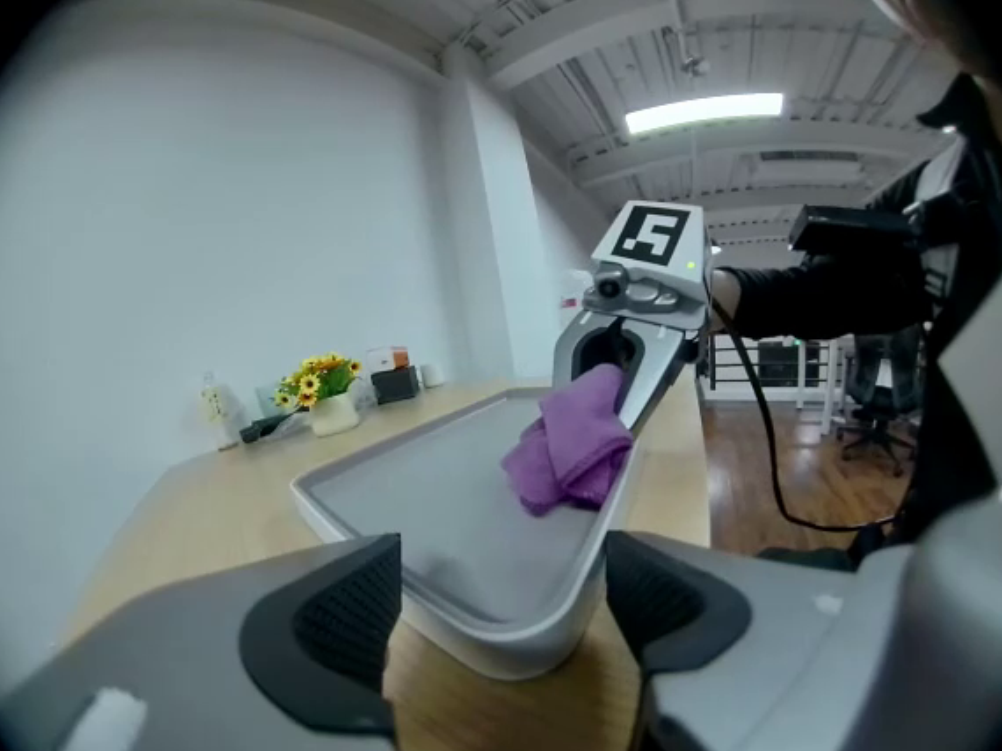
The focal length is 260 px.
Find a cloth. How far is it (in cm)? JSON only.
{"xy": [570, 458], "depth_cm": 13.2}
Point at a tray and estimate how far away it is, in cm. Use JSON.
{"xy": [500, 584], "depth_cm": 10.6}
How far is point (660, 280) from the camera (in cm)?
17.1
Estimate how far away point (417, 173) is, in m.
1.02
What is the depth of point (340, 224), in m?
0.79
